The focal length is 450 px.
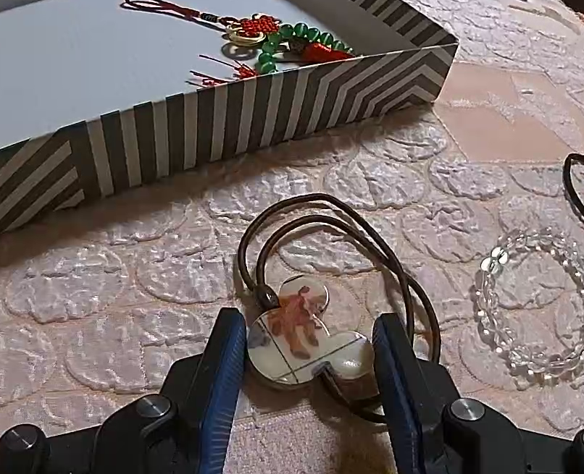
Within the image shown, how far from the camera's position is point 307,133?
190mm

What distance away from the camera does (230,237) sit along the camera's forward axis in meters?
0.152

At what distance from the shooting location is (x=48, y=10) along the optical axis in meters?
0.243

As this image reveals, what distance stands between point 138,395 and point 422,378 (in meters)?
0.076

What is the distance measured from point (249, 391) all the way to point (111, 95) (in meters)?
0.150

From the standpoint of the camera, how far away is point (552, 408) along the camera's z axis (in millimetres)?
123

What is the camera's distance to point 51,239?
0.460ft

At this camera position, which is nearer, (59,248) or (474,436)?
(474,436)

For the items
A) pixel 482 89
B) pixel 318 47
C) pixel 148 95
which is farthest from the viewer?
pixel 482 89

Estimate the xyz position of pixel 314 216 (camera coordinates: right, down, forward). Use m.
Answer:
(0.008, -0.007, 0.162)

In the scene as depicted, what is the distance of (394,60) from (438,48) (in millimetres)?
29

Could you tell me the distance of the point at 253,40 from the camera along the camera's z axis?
221 millimetres

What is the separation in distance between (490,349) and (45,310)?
0.476 ft

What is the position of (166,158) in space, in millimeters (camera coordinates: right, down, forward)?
(-46, -28, 155)

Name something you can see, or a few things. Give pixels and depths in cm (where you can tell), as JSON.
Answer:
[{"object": "white clover-shaped pendant", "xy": [299, 330], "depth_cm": 12.7}, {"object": "striped tray", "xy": [240, 108], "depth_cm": 15.5}, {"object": "clear crystal bracelet", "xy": [538, 318]}, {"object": "brown cord", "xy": [313, 210]}]

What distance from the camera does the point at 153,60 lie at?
0.214 meters

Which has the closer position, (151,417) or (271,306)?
(151,417)

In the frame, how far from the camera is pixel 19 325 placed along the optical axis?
119 millimetres
